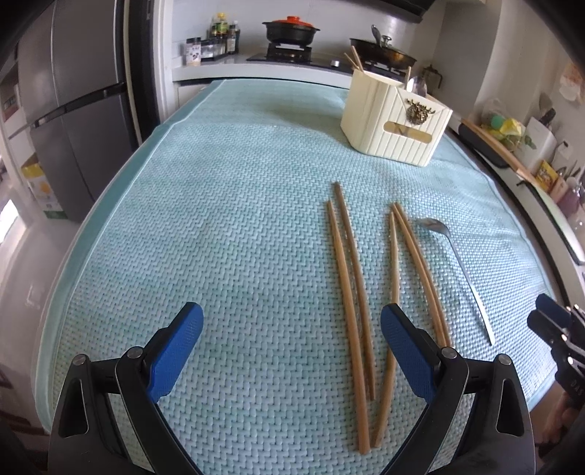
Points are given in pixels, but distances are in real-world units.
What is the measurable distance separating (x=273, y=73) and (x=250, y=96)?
22.2 centimetres

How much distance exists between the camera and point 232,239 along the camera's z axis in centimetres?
19.6

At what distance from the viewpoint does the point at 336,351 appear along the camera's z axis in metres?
0.14

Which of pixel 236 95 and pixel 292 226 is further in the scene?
pixel 236 95

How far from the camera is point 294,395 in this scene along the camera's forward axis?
0.12 metres

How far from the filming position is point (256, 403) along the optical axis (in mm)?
114

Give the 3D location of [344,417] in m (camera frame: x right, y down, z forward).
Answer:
(0.035, 0.119, 0.112)

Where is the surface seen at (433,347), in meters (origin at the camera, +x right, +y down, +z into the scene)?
(0.056, 0.043, 0.069)

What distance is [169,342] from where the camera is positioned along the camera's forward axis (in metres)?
0.07

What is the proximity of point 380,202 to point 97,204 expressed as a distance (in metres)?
0.36

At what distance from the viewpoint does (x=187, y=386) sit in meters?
0.11

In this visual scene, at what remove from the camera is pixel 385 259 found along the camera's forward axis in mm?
202

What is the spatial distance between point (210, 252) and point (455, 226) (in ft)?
1.02

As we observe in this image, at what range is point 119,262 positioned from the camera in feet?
0.53

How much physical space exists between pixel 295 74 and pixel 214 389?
2.591 ft

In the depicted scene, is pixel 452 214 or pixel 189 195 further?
pixel 452 214

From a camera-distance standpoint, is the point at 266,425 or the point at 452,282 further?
the point at 452,282

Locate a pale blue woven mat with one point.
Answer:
[219,219]
